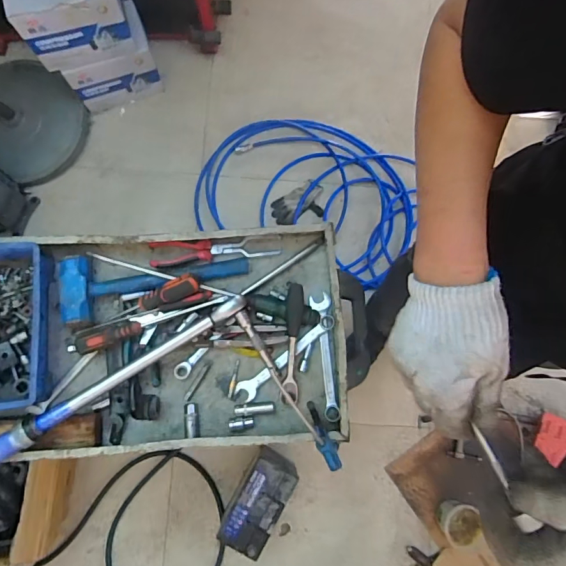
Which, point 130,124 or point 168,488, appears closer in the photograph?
point 168,488

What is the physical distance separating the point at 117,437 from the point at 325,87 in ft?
4.682

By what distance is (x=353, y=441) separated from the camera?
136.7 cm

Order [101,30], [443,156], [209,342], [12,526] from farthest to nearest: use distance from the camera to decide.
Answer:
1. [101,30]
2. [12,526]
3. [209,342]
4. [443,156]

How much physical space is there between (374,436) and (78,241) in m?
1.080

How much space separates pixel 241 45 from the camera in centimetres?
163.1

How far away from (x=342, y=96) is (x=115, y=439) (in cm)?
141.0

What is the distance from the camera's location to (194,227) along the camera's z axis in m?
1.475

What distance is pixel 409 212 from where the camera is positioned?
4.879 ft

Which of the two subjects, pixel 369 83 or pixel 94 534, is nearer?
pixel 94 534

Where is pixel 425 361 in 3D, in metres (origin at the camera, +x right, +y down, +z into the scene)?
(0.109, 0.060, 0.330)

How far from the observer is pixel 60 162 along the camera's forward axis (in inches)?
59.19

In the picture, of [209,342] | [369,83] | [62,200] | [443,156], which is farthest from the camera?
[369,83]

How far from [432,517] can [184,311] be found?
1.083 metres

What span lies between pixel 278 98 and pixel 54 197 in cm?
86.6

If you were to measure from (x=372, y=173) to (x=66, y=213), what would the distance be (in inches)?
41.08

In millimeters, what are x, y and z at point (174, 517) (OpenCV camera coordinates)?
(-328, 711, 1310)

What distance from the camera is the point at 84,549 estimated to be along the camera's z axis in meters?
1.262

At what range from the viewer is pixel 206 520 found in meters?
1.318

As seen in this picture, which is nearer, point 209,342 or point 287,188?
point 209,342

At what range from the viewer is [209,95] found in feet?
5.168

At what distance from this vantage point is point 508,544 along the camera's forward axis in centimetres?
32.3

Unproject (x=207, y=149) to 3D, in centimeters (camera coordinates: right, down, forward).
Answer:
(-27.0, -47.8, 154.4)
